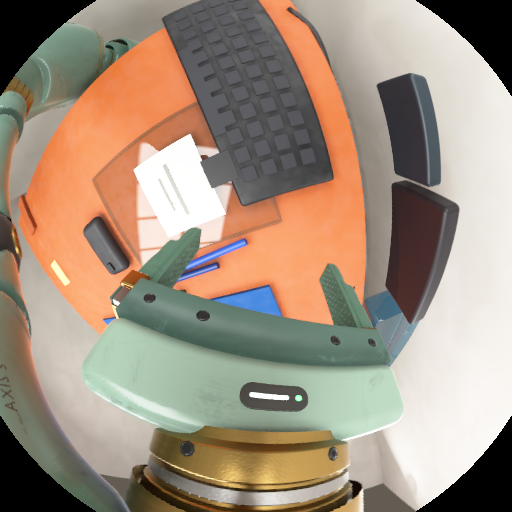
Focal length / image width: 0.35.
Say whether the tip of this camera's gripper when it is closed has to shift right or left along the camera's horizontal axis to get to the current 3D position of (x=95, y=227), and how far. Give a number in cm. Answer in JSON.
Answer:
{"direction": "left", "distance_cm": 42.9}

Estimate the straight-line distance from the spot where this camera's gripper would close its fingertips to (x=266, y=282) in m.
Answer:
0.340

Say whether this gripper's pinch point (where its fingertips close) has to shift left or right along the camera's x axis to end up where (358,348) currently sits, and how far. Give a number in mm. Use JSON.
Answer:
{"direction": "right", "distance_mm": 34}

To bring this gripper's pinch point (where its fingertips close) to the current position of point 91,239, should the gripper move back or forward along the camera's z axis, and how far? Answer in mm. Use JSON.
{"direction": "forward", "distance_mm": 207}

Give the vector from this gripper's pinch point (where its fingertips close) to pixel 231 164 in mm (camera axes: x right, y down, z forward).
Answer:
(-52, -168, 151)

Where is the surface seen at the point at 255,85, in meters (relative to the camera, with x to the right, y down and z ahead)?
(-0.001, -0.294, 0.216)

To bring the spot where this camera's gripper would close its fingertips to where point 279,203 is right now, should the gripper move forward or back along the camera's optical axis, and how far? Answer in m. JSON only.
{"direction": "forward", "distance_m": 0.213}

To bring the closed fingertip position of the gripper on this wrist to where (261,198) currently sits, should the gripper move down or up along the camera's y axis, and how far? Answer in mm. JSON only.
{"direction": "up", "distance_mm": 112}

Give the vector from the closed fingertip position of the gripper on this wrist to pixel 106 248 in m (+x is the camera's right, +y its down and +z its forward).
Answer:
(-0.413, -0.020, 0.224)

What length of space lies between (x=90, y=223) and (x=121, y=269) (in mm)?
161

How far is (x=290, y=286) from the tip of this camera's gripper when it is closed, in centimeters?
36.2

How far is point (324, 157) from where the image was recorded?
293 millimetres

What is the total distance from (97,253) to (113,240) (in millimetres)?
79

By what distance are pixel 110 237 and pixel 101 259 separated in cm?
8.7

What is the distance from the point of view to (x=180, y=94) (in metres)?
0.231

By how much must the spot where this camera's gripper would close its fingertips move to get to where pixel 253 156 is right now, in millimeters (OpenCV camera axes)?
(-11, -181, 144)

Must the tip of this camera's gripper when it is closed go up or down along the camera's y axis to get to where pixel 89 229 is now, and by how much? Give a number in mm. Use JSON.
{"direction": "up", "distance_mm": 72}

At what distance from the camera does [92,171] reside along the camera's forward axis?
0.295 m

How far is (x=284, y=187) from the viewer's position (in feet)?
1.080

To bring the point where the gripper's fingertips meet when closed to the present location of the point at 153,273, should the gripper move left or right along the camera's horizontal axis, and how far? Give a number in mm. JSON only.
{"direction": "left", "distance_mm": 60}
